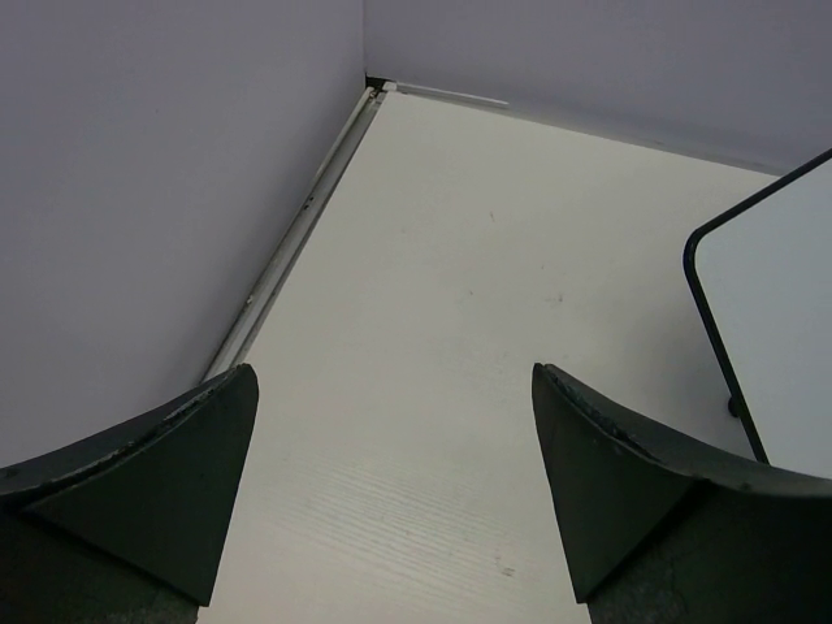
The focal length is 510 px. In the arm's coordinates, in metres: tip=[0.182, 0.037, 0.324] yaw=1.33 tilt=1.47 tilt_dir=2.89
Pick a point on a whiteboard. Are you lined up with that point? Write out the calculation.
Whiteboard: pixel (758, 265)
Going straight down, the gripper lands at: (392, 553)
Gap right in the image ≈ 0.254 m
Gap up in the image ≈ 0.163 m
Image right, in the arm's axes = (cos(yaw), sin(yaw)) = (cos(1.33), sin(1.33)) = (0.238, 0.971)
Image up, in the arm's axes = (-sin(yaw), cos(yaw)) = (-0.971, 0.238)
Move = gap right · image right + gap up · image up = 0.254 · (0.238, 0.971) + 0.163 · (-0.971, 0.238) = (-0.098, 0.285) m
New position = tip + move = (0.182, 0.037) + (-0.098, 0.285) = (0.084, 0.322) m
Distance to move = √((-0.098)² + 0.285²) = 0.301 m
Lined up (within 0.02 m)? 0.301 ≥ 0.02, so no
